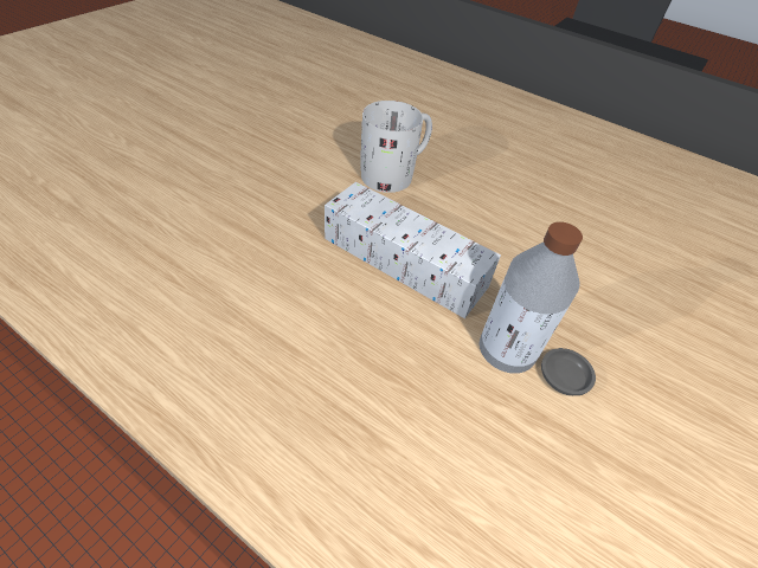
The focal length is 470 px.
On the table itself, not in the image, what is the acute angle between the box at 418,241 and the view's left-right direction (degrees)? 35 degrees.
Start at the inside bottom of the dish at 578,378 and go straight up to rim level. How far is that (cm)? 0.9 centimeters.
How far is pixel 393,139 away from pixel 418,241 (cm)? 17.6 centimeters.
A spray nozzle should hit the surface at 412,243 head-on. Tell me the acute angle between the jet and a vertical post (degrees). 1 degree.
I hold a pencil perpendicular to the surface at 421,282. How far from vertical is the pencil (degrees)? 90 degrees.
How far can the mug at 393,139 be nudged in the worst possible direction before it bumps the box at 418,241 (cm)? 6.8 centimeters.
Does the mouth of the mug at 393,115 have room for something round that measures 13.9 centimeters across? No.
